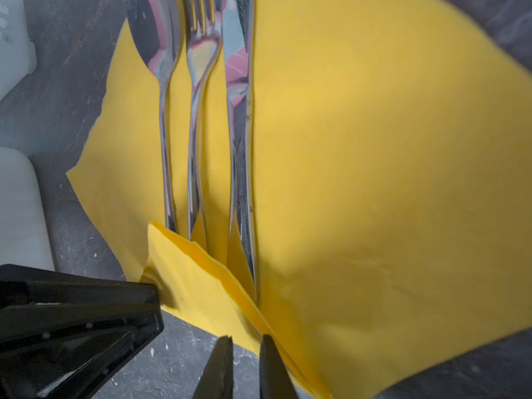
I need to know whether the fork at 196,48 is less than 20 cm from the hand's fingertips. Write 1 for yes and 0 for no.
1

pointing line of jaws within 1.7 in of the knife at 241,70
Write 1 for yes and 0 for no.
0

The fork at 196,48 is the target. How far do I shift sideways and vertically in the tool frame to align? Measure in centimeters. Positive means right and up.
-2.1, 9.9

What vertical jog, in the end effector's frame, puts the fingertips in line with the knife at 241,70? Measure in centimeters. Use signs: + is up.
9.0

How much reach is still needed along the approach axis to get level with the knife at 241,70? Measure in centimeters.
5.7

